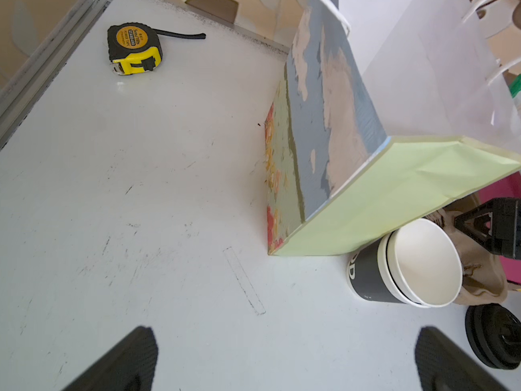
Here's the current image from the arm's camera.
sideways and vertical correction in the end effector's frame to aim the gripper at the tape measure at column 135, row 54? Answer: Left 22 centimeters, up 8 centimeters
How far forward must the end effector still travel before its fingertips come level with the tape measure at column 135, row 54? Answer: Approximately 36 centimeters
